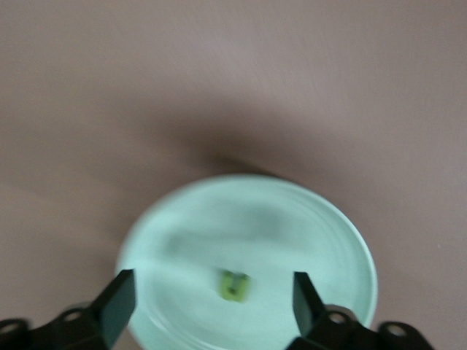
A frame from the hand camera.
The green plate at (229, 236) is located seven centimetres from the end effector's fingertips.
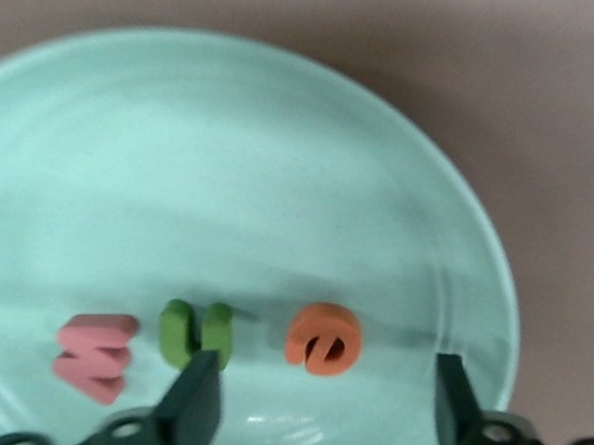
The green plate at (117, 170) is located nine centimetres from the end effector's fingertips.
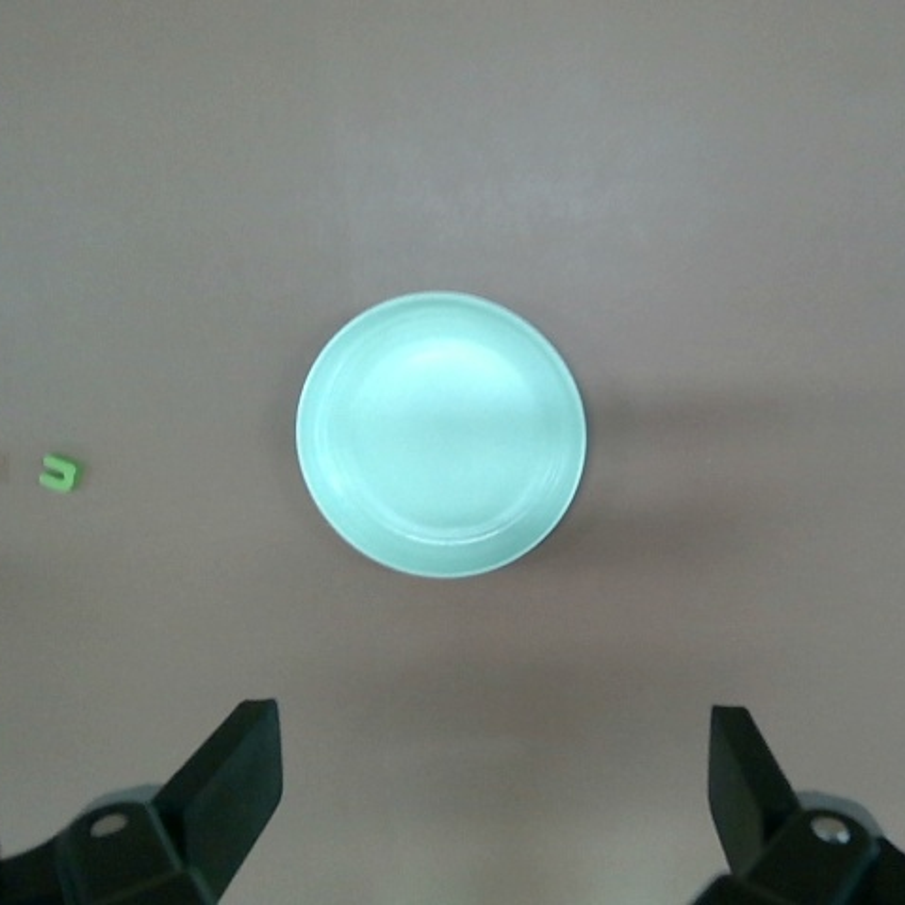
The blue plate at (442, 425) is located thirty-seven centimetres from the end effector's fingertips.
